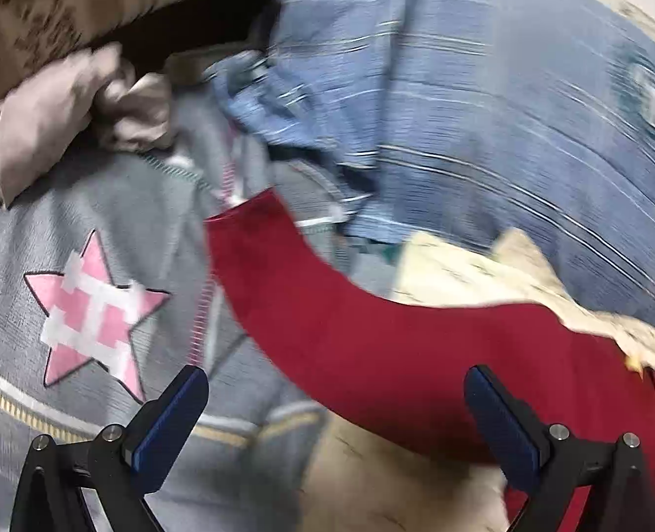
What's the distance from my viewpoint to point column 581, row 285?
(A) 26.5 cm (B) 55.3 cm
A
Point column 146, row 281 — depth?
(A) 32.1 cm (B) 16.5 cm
B
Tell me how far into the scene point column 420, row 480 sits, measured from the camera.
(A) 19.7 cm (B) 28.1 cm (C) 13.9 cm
C
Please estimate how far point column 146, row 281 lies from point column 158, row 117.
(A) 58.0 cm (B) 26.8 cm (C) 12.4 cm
C
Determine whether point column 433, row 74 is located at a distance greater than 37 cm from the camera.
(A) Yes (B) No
B
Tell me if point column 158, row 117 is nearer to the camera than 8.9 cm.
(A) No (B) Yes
A
